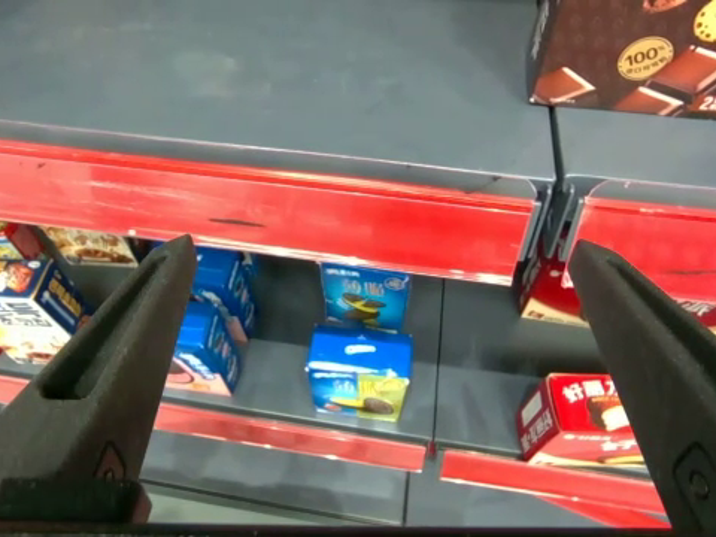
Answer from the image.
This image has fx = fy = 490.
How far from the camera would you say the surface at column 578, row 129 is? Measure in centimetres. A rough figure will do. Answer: 22
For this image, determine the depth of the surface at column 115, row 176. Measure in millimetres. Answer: 226
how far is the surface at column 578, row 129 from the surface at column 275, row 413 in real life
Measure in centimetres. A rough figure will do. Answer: 48
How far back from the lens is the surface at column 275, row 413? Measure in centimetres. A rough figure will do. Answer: 59
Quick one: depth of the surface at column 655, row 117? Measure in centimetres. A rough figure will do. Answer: 23
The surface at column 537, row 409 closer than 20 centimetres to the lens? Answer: No.
